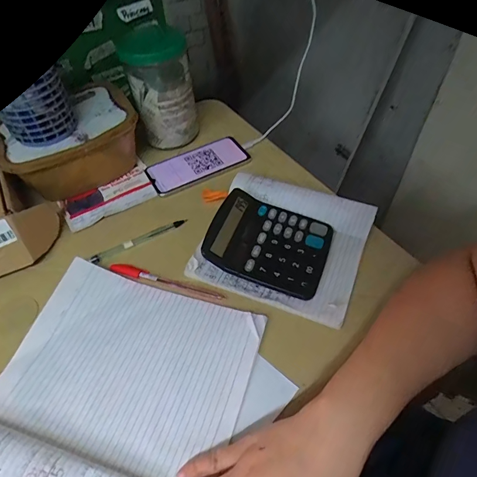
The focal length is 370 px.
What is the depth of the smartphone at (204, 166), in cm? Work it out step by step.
Edge pixels: (152, 182), (241, 146)
Physical size across the line of sight ≈ 15.3 cm
Apparent size = √((241 − 152)² + (182 − 146)²) = 96 px
Depth = focal length × physical size ÷ apparent size = 370 × 15.3 ÷ 96 = 59.0 cm
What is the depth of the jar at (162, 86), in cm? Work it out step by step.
Edge pixels: (144, 24), (187, 144)
Physical size across the line of sight ≈ 19.9 cm
Apparent size = √((187 − 144)² + (144 − 24)²) = 127 px
Depth = focal length × physical size ÷ apparent size = 370 × 19.9 ÷ 127 = 58.0 cm
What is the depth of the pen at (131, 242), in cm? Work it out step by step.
Edge pixels: (91, 262), (182, 219)
Physical size across the line of sight ≈ 13.7 cm
Apparent size = √((182 − 91)² + (262 − 219)²) = 101 px
Depth = focal length × physical size ÷ apparent size = 370 × 13.7 ÷ 101 = 50.2 cm
